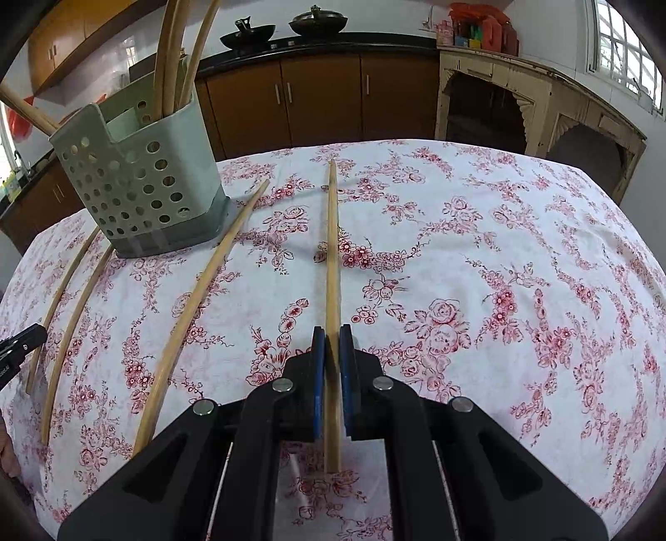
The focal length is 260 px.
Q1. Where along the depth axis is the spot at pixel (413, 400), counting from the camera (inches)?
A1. 2.6 inches.

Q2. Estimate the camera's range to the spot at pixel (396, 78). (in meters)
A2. 0.970 meters.

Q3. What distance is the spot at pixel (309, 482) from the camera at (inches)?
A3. 3.2 inches.

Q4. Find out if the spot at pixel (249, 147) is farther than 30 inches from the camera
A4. Yes.

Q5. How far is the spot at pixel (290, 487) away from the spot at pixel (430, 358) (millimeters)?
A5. 91 millimeters.

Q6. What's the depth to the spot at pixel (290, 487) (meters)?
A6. 0.081 meters.

